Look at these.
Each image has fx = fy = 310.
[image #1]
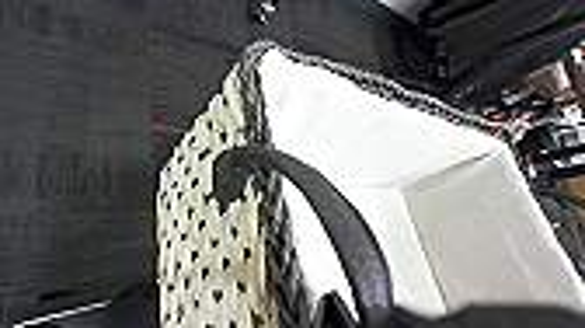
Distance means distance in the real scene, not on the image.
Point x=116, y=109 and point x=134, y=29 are 11.1 inches apart.
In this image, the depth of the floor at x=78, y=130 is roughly 31.1 inches.
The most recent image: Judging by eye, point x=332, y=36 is 64.4 inches from the camera.
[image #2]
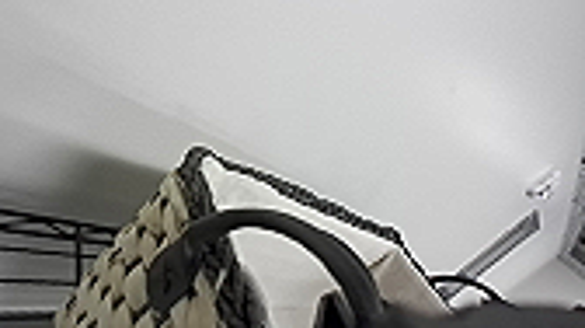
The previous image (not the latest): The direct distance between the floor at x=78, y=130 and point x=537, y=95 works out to 72.7 inches.
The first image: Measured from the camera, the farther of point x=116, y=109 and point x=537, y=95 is point x=537, y=95.
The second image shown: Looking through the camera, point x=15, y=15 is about 9.3 inches away.
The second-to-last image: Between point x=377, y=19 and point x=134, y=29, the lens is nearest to point x=134, y=29.
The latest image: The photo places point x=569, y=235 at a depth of 94.0 inches.
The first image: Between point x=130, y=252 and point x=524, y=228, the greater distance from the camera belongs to point x=130, y=252.
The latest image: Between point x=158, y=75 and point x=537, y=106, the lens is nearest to point x=158, y=75.
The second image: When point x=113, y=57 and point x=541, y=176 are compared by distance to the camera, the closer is point x=113, y=57.
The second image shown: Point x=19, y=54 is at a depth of 9.9 inches.
